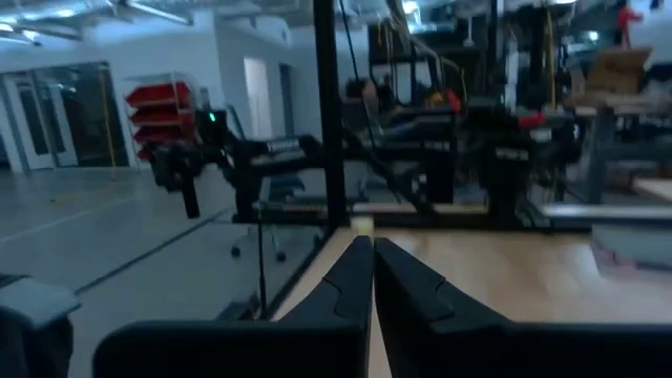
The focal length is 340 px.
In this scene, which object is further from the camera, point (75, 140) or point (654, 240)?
point (75, 140)

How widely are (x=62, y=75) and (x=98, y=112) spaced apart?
2.187 feet

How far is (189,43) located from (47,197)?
2703 mm

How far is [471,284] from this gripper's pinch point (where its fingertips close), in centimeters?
46.4

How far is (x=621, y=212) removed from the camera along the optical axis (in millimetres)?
703

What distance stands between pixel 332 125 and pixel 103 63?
5.465 metres

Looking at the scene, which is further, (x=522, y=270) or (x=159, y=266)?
(x=159, y=266)

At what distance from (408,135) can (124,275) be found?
2.236 metres

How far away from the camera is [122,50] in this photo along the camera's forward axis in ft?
15.638

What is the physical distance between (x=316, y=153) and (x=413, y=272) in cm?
76.8

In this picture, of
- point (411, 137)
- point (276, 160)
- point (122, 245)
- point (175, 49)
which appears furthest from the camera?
point (175, 49)

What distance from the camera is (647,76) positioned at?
1.919 meters

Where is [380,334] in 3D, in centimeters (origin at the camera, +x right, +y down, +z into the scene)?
(5.2, 17.6, 41.8)

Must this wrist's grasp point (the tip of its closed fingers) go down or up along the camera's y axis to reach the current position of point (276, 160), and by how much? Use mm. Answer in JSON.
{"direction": "up", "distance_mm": 95}

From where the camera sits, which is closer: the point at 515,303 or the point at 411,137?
the point at 515,303

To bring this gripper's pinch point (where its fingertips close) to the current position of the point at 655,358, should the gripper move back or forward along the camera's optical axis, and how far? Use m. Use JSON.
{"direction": "back", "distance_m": 0.074}

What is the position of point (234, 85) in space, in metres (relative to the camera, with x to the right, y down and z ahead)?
(-1.520, -1.539, 5.013)

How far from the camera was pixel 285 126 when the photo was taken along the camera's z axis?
17.304 ft

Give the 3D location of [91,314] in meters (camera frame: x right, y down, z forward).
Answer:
(-1.309, 0.658, 1.799)

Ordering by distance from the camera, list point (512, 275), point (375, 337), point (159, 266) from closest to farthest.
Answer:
point (375, 337)
point (512, 275)
point (159, 266)

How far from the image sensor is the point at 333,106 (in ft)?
2.361

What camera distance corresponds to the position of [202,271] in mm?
2197

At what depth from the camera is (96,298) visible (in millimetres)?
1951

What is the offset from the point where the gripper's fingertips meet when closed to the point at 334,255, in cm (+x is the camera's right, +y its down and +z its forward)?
(-1.8, 10.4, 53.4)

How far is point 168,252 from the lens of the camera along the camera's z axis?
2515 mm

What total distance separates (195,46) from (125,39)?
3.139ft

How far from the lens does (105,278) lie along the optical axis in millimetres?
2169
